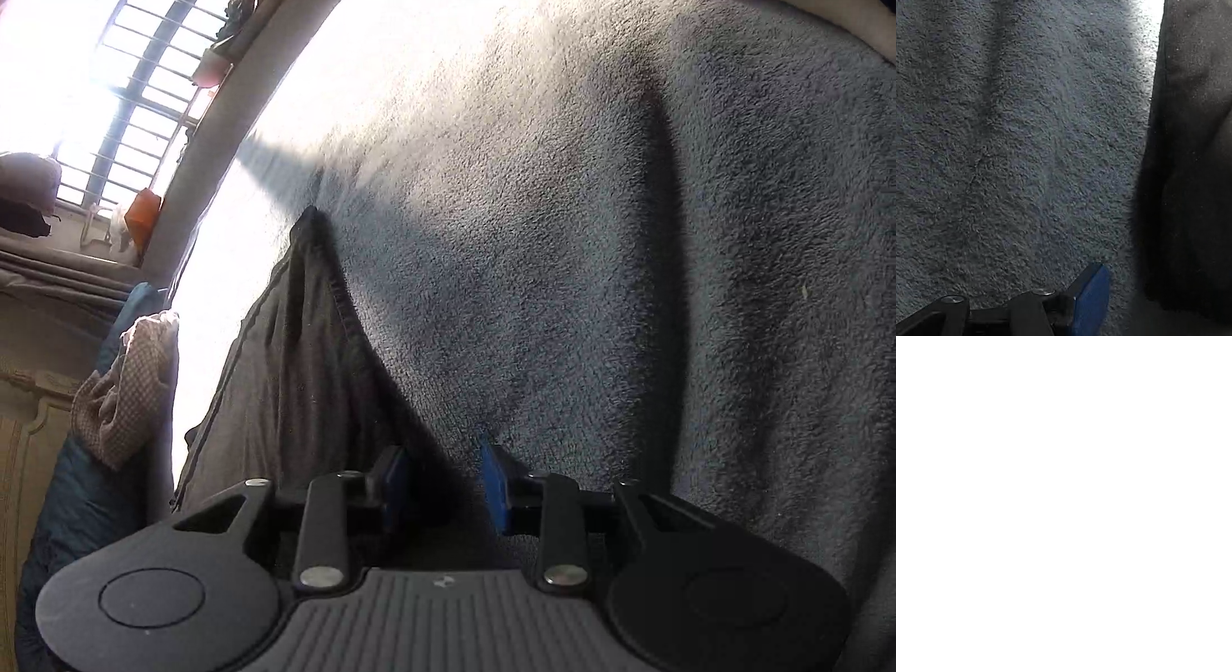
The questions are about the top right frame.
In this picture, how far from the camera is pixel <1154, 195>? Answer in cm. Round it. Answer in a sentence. Pixel <1154, 195> sits 19 cm from the camera.
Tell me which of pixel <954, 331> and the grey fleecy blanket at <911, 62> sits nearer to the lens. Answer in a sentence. Out of pixel <954, 331> and the grey fleecy blanket at <911, 62>, closest to the camera is pixel <954, 331>.
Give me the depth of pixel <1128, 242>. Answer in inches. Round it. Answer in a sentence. In camera coordinates, pixel <1128, 242> has a depth of 7 in.
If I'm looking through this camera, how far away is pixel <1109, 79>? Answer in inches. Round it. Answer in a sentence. The distance between the lens and pixel <1109, 79> is 8 in.
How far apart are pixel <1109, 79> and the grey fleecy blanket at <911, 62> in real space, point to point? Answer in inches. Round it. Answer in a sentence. From pixel <1109, 79> to the grey fleecy blanket at <911, 62> it is 4 in.
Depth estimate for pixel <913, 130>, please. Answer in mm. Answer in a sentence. From where the picture was taken, pixel <913, 130> is about 150 mm away.
